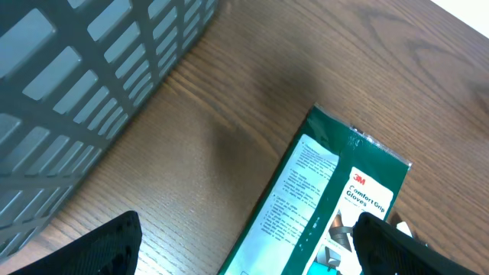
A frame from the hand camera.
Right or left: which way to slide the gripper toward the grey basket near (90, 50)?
left
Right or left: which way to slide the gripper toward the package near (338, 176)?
right
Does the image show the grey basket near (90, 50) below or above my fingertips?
above
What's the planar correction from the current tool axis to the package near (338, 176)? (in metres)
0.106 right / 0.091 down
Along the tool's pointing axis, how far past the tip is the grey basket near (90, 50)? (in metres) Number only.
0.052
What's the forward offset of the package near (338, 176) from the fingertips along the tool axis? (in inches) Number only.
6.4
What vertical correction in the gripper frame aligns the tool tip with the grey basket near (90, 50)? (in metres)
0.058 up
